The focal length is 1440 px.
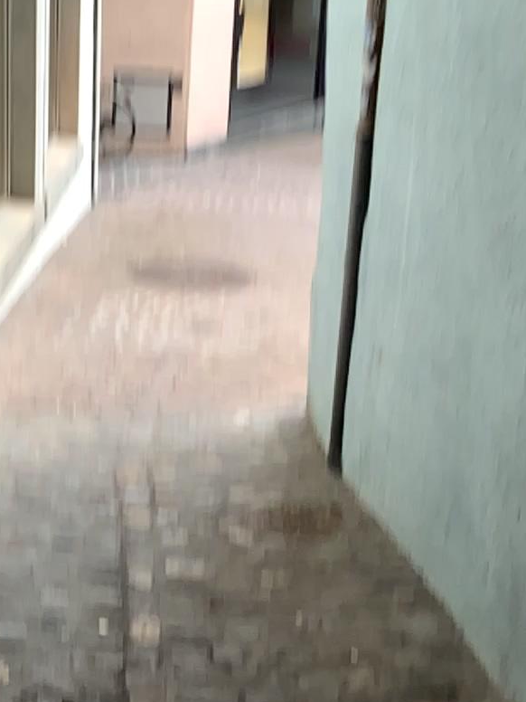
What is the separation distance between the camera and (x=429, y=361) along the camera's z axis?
12.8ft

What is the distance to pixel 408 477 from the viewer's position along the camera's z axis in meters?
4.03

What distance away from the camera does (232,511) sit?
4238mm

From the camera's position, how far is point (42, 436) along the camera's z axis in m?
4.69

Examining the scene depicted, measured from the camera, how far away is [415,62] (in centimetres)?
392

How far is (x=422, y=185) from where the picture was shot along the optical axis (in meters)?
3.93

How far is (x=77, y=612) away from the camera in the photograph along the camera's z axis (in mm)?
3571

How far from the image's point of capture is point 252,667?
337 cm
